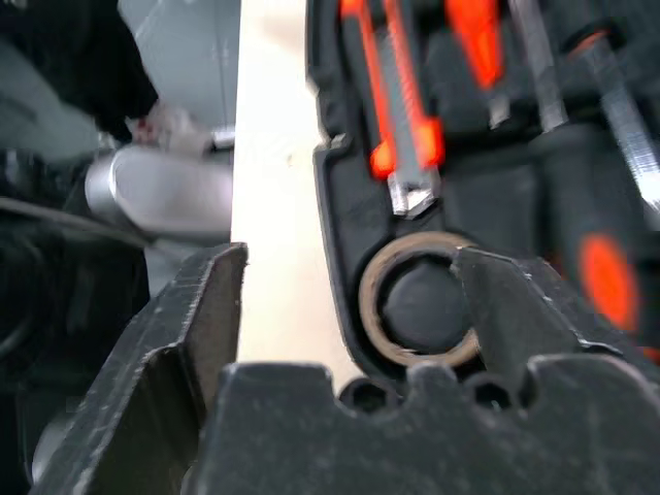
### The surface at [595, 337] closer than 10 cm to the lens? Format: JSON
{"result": true}

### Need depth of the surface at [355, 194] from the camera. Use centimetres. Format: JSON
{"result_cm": 17.3}

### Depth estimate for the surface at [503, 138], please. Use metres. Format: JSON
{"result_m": 0.175}

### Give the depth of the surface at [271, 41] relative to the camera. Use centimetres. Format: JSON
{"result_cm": 24.7}

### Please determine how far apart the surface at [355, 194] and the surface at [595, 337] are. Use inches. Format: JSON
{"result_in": 4.8}

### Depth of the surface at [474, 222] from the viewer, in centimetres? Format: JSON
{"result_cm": 15.9}

